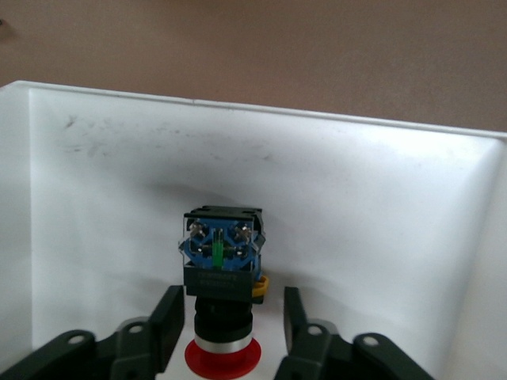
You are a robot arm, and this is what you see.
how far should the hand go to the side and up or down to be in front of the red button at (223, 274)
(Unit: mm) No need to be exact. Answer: 4 millimetres to the left, 26 millimetres up
